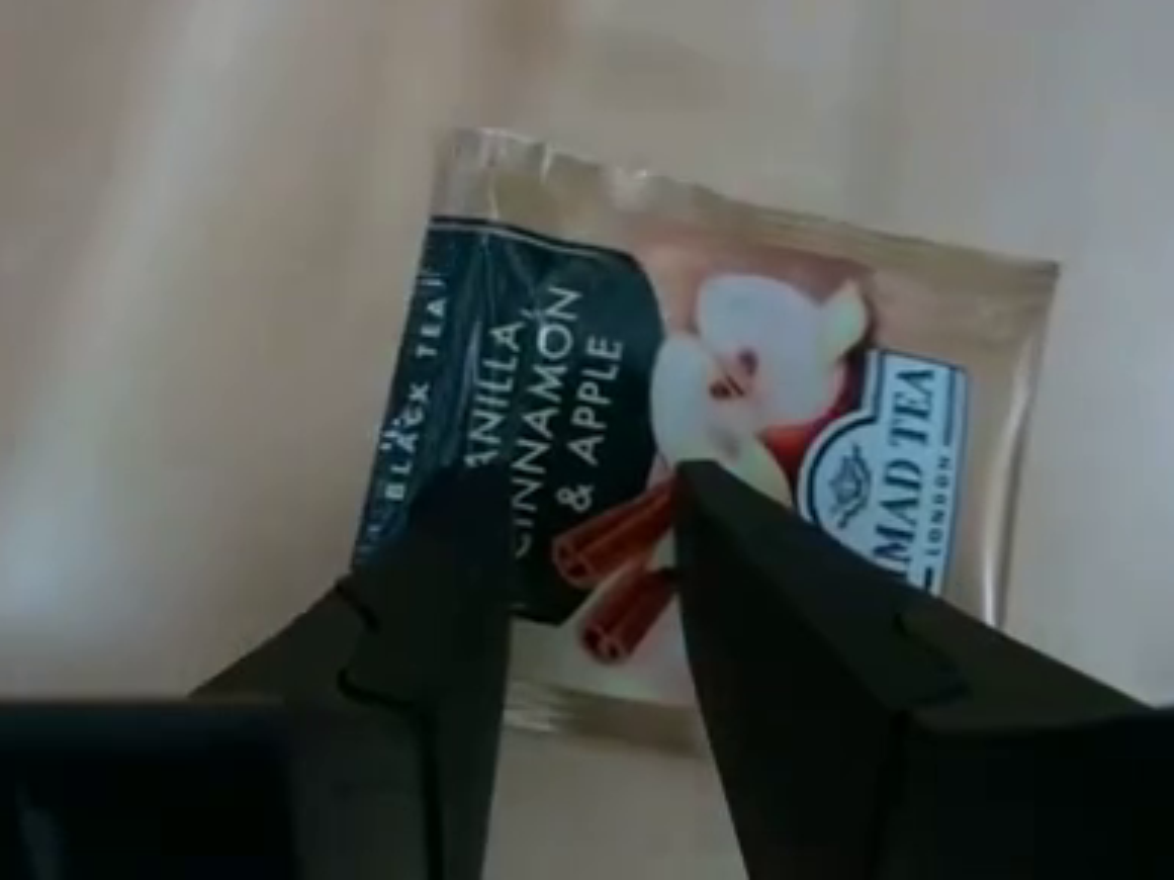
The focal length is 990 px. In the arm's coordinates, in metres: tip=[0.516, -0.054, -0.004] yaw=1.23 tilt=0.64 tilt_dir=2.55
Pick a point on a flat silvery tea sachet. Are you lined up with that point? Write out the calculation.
Flat silvery tea sachet: at (759, 359)
Where the gripper would land if it went straight down: (597, 515)
Error right in the image ≈ 0.013 m
Error up in the image ≈ 0.015 m
Image right, in the arm's axes = (cos(yaw), sin(yaw)) = (cos(1.23), sin(1.23)) = (0.334, 0.942)
Image up, in the arm's axes = (-sin(yaw), cos(yaw)) = (-0.942, 0.334)
Move = error right · image right + error up · image up = 0.013 · (0.334, 0.942) + 0.015 · (-0.942, 0.334) = (-0.010, 0.017) m
Target = tip + move = (0.516, -0.054) + (-0.010, 0.017) = (0.506, -0.037) m
Distance to move = √((-0.010)² + 0.017²) = 0.01972 m
Lined up (within 0.02 m)? 0.01972 < 0.02, so yes
